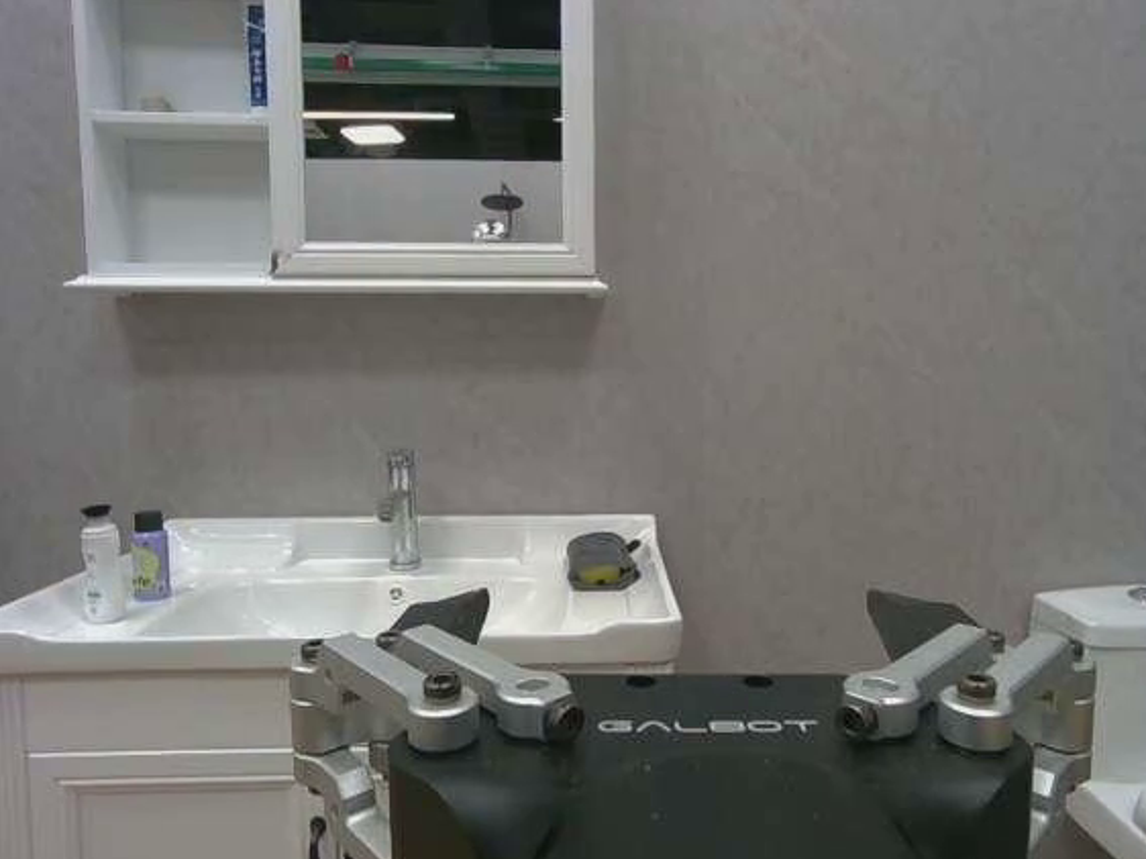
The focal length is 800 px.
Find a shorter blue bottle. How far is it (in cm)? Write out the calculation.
Position in the image: (151, 556)
Endpoints: (148, 510), (152, 600)
Span in pixels = √((152 − 148)² + (600 − 510)²) = 90 px
Real span ≈ 12.5 cm
Depth = focal length × real span / span in pixels = 800 × 12.5 / 90 = 111.1 cm
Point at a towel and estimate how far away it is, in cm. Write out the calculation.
Position in the image: (600, 560)
Endpoints: (565, 561), (635, 561)
Span in pixels = 635 − 565 = 70 px
Real span ≈ 10.5 cm
Depth = focal length × real span / span in pixels = 800 × 10.5 / 70 = 120.0 cm
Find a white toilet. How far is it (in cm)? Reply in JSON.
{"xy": [1144, 686], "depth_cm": 126.2}
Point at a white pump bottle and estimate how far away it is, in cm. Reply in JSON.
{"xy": [100, 564], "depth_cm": 98.1}
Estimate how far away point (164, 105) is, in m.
1.231
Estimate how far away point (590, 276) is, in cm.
122.4
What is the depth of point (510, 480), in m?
1.354
